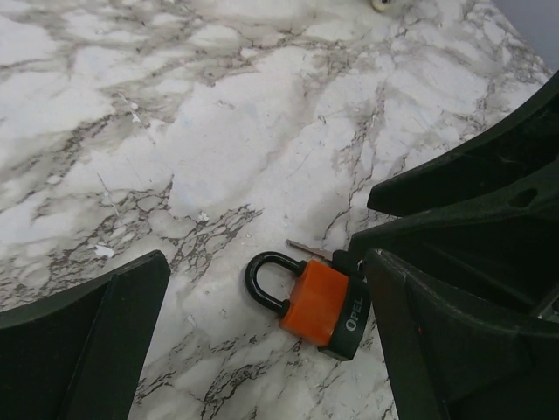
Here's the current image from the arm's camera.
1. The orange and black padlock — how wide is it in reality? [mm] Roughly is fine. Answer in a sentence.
The orange and black padlock is approximately 42 millimeters in width.
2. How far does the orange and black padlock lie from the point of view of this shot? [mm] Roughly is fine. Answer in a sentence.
The image puts the orange and black padlock at a depth of 186 millimeters.
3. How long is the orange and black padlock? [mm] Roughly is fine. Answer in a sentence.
The physical length of the orange and black padlock comes to roughly 70 millimeters.
